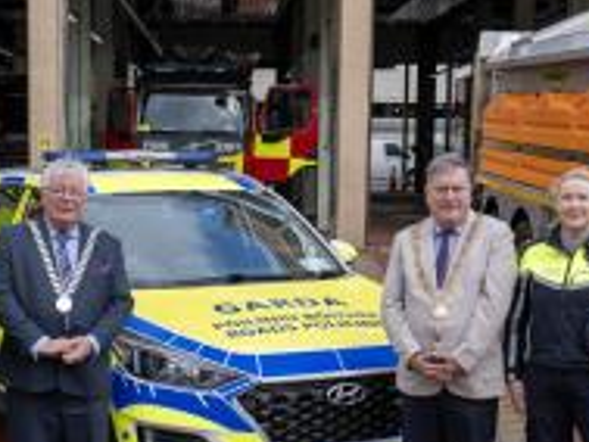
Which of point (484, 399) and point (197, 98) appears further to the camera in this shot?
point (197, 98)

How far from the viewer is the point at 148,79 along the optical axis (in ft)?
67.6

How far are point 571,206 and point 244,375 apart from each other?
1.51 meters

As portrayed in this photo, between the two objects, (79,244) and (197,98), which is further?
(197,98)

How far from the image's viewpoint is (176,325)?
6.11m

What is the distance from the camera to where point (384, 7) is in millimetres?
30946

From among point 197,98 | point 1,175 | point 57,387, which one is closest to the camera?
point 57,387

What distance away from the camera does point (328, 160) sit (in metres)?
21.1

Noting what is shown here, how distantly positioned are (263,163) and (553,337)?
14983 millimetres

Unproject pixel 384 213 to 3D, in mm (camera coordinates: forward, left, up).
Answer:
(26292, -1701, 134)

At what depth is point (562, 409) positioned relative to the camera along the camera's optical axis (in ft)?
18.3

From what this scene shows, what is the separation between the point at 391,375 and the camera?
6.10 m

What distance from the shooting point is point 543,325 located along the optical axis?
5.52 m

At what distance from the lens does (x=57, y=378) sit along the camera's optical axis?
220 inches

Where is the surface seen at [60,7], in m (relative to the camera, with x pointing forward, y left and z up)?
(19.28, 3.26, 2.96)

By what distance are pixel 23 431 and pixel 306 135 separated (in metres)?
15.2

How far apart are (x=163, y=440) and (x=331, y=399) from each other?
75 cm

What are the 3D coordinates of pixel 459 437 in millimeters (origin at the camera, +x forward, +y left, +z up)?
(5672, -680, -895)

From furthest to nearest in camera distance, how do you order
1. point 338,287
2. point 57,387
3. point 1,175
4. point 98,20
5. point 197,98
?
1. point 98,20
2. point 197,98
3. point 1,175
4. point 338,287
5. point 57,387

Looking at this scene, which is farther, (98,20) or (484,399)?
(98,20)

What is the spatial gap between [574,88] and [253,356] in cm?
616

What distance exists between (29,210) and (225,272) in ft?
4.57

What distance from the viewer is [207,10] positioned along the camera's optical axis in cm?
3515
